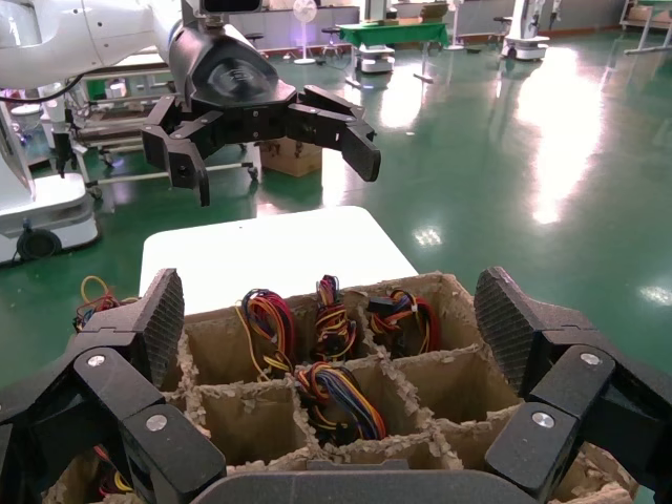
The depth of the spot at pixel 286,179 is 347 cm.
The distance between the lens and the spot at pixel 608,97 is 494 cm.
The spot at pixel 24,308 appears at a camera distance of 219 cm.
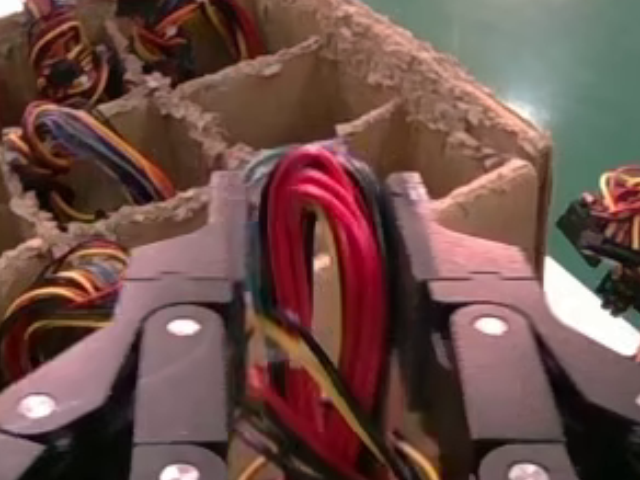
The depth of the spot at pixel 356,36 is 49 cm.
The distance between the lens and the spot at pixel 75,303 is 37 cm.
The spot at pixel 196,16 appears at a camera distance of 53 cm.
